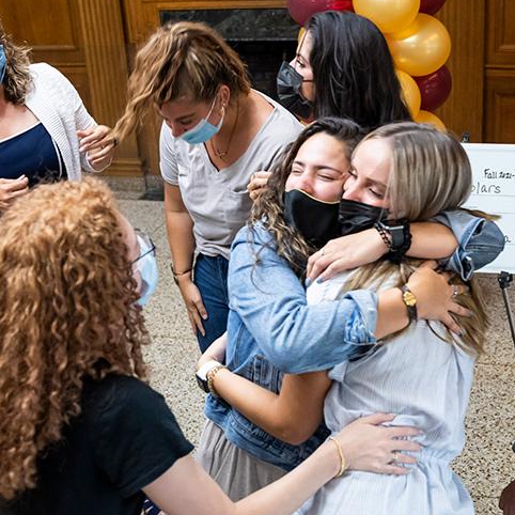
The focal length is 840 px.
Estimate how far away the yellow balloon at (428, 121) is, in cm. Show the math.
Edge pixels: (413, 117), (445, 128)
Physical size: about 15.3 cm
Apparent size = sqrt((445 - 413)^2 + (128 - 117)^2) = 34 px
Depth = focal length * physical size / apparent size = 840 * 15.3 / 34 = 378.0 cm
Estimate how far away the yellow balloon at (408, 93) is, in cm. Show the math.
Edge pixels: (401, 70), (414, 118)
Physical size: about 21.7 cm
Apparent size = sqrt((414 - 401)^2 + (118 - 70)^2) = 50 px
Depth = focal length * physical size / apparent size = 840 * 21.7 / 50 = 364.6 cm
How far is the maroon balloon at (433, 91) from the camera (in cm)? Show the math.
Edge pixels: (446, 66), (421, 109)
Physical size: about 22.8 cm
Apparent size = sqrt((446 - 421)^2 + (109 - 66)^2) = 50 px
Depth = focal length * physical size / apparent size = 840 * 22.8 / 50 = 383.0 cm
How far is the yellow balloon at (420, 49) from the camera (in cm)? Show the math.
Edge pixels: (398, 67), (445, 27)
Physical size: about 27.2 cm
Apparent size = sqrt((445 - 398)^2 + (67 - 27)^2) = 62 px
Depth = focal length * physical size / apparent size = 840 * 27.2 / 62 = 368.5 cm
